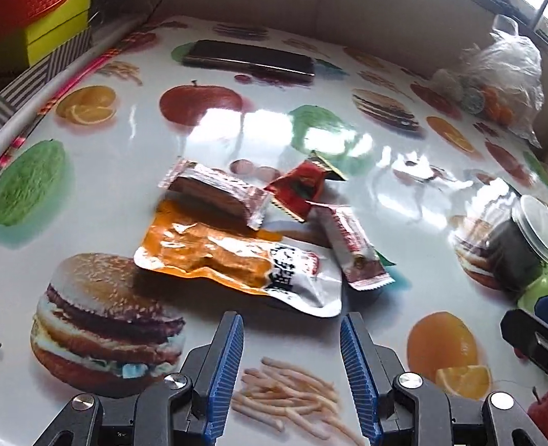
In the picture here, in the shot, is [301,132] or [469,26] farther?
[469,26]

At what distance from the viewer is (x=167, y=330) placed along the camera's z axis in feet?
0.51

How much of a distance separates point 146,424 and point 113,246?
142 millimetres

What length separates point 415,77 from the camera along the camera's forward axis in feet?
1.61

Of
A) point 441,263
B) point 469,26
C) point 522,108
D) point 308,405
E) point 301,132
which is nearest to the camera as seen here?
point 308,405

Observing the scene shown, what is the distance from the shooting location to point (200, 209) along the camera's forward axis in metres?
0.20

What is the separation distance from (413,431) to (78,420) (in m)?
0.08

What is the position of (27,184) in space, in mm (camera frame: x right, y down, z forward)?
(-192, -33, 189)

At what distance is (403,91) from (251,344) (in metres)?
0.43

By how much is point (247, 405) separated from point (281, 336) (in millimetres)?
43

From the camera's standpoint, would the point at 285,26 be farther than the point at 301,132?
Yes

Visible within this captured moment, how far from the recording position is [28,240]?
0.16m

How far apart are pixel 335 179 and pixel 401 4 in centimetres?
46.9

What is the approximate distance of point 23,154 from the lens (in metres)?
0.20

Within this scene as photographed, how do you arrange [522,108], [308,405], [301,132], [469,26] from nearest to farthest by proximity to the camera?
[308,405] < [301,132] < [522,108] < [469,26]

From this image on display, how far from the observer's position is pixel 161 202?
199 mm

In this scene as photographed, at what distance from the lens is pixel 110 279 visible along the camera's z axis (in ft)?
0.54

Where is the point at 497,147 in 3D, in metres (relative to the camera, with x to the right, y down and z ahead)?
(0.357, -0.129, 0.407)

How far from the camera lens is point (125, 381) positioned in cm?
13.4

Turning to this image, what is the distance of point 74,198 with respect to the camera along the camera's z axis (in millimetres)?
191

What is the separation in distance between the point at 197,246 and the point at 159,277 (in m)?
0.03

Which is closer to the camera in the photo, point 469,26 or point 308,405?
point 308,405

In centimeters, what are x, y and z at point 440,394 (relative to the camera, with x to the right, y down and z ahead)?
(4.4, 4.5, 6.6)
